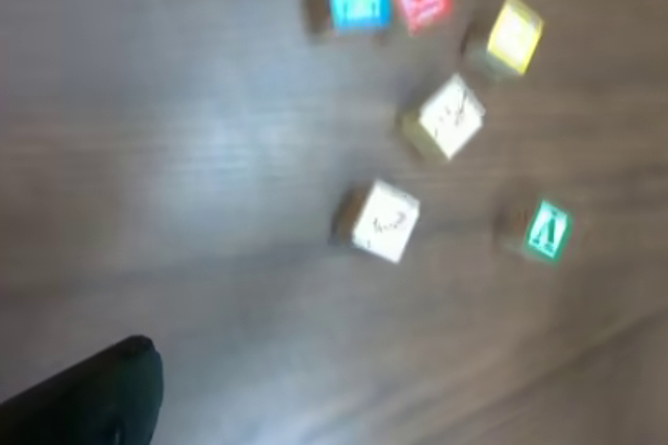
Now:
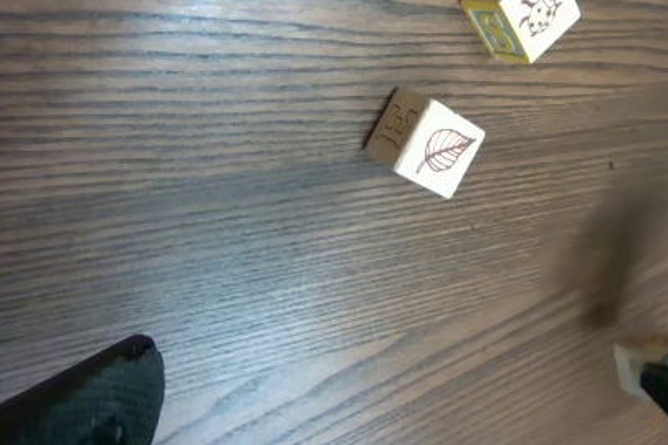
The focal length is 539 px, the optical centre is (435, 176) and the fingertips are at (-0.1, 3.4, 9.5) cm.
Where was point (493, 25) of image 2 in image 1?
[419, 136]
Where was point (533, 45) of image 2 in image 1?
[448, 148]
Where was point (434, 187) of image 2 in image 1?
[385, 254]
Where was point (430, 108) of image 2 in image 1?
[374, 193]
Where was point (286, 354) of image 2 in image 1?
[279, 406]
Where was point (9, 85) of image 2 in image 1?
[86, 197]
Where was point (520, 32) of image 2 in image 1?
[437, 139]
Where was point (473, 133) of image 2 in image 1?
[408, 210]
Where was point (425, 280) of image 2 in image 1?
[394, 339]
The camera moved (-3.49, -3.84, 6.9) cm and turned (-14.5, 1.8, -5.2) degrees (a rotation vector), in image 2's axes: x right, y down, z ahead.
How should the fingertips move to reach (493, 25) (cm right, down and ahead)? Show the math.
Same point in image 1: (419, 136)
Lens distortion: small
Without the rotation = (419, 136) rotated by (14.5, -1.8, 5.2) degrees = (411, -9)
Shift in x = 411 - 493 = -82 px
Pixels from centre = 411 - 435 = -24 px
Depth = (focal length * move right - pixels from centre * move ahead) / shift = (539 * (-3.49) - (-24) * 6.9) / (-82) = (-1881.11 - (-165.6)) / (-82) = -1715.51 / (-82) = 20.9 cm
Right of the camera = (x - centre x) * depth / focal length = (493 - 435) * 20.9 / 539 = 2.2 cm
Down from the camera = (y - centre y) * depth / focal length = (25 - 176) * 20.9 / 539 = -5.9 cm
Offset = (right, down, depth) - fingertips = (2.2, -5.9, 20.9) - (-0.1, 3.4, 9.5) = (2.3, -9.3, 11.4) cm
Between the fingers? no
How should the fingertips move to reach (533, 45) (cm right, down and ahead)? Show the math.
Same point in image 1: (448, 148)
Lens distortion: small
Without the rotation = (448, 148) rotated by (14.5, -1.8, 5.2) degrees = (440, 7)
Shift in x = 440 - 533 = -93 px
Pixels from centre = 440 - 435 = 5 px
Depth = (focal length * move right - pixels from centre * move ahead) / shift = (539 * (-3.49) - 5 * 6.9) / (-93) = (-1881.11 - 34.5) / (-93) = -1915.61 / (-93) = 20.6 cm
Right of the camera = (x - centre x) * depth / focal length = (533 - 435) * 20.6 / 539 = 3.7 cm
Down from the camera = (y - centre y) * depth / focal length = (45 - 176) * 20.6 / 539 = -5.0 cm
Offset = (right, down, depth) - fingertips = (3.7, -5.0, 20.6) - (-0.1, 3.4, 9.5) = (3.8, -8.4, 11.1) cm
Between the fingers? no
